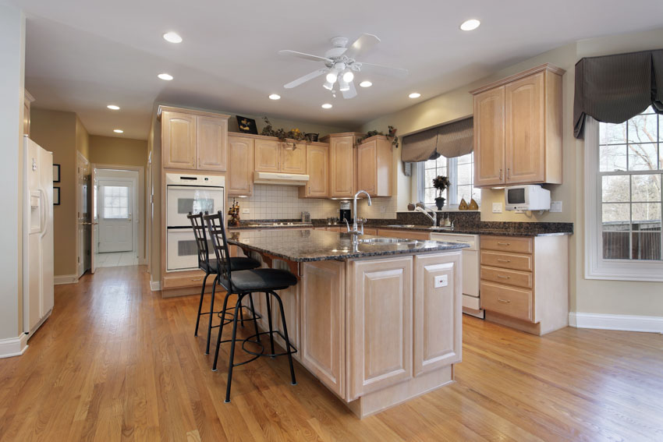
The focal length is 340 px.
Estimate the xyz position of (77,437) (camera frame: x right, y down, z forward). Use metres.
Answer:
(-1.20, 1.02, 1.60)

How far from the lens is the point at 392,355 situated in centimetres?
185

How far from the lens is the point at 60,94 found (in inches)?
174

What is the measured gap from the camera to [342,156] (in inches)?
224

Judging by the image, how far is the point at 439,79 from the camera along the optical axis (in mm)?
3955

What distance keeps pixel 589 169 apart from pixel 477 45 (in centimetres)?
153

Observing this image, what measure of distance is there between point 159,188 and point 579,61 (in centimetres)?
499

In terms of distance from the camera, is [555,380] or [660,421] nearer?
[660,421]

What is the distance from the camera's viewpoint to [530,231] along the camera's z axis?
343cm

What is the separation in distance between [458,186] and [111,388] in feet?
13.9

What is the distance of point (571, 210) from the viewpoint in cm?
317

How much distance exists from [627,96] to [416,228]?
2289 millimetres

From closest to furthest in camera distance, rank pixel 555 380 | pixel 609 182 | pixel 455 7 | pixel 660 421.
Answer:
pixel 660 421, pixel 555 380, pixel 455 7, pixel 609 182

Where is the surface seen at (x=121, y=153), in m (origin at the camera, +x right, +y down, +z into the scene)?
(-4.27, -1.38, 6.90)

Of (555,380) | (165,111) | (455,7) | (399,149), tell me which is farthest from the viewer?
(399,149)

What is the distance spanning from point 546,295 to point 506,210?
0.90 m

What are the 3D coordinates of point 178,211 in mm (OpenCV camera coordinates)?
(-1964, -120, 4352)

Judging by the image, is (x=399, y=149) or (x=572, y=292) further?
(x=399, y=149)

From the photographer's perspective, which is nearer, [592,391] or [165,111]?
[592,391]

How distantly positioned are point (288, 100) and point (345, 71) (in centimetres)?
194

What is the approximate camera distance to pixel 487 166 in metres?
3.60

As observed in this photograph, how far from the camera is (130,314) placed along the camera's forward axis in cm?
359

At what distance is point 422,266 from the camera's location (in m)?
1.95
